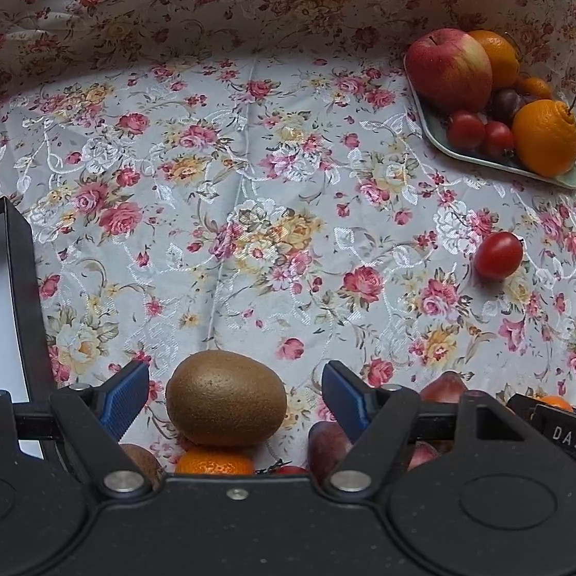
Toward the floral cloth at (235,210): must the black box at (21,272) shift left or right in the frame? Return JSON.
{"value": "right"}
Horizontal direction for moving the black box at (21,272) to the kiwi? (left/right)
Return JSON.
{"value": "right"}
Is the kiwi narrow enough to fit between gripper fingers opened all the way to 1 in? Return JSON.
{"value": false}
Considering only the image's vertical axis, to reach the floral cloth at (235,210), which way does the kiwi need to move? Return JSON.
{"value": "up"}
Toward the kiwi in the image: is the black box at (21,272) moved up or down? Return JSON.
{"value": "down"}
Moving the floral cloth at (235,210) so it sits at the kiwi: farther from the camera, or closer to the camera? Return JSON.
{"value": "closer"}
